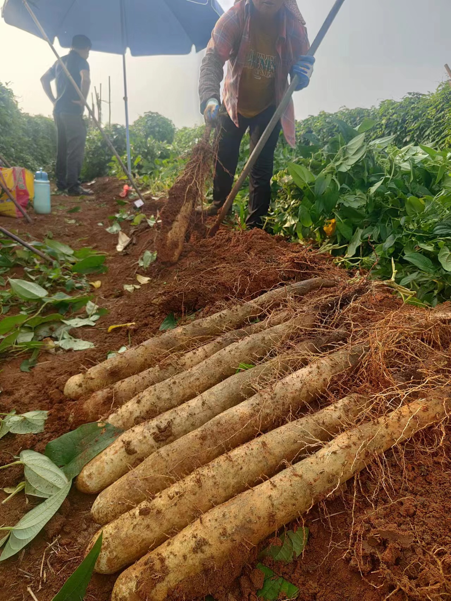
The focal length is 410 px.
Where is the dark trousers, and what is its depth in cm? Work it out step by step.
Pixel: (232, 161)
Opposite edges: (245, 118), (249, 226)
Apparent size = √((249 - 245)² + (226 - 118)²) = 108 px
Real size ≈ 72.8 cm
Depth = focal length × real size / apparent size = 410 × 72.8 / 108 = 276.4 cm
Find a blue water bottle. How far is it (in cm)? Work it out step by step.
Pixel: (42, 193)
Opposite edges: (41, 167), (43, 214)
Apparent size = √((43 - 41)² + (214 - 167)²) = 47 px
Real size ≈ 42.0 cm
Depth = focal length × real size / apparent size = 410 × 42.0 / 47 = 366.4 cm
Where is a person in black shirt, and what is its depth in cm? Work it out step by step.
Pixel: (69, 115)
Opposite edges: (68, 193), (75, 35)
Apparent size = √((75 - 68)² + (193 - 35)²) = 158 px
Real size ≈ 179.0 cm
Depth = focal length × real size / apparent size = 410 × 179.0 / 158 = 464.5 cm
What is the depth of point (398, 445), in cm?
116.2
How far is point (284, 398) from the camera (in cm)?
130.1
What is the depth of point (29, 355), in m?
1.733
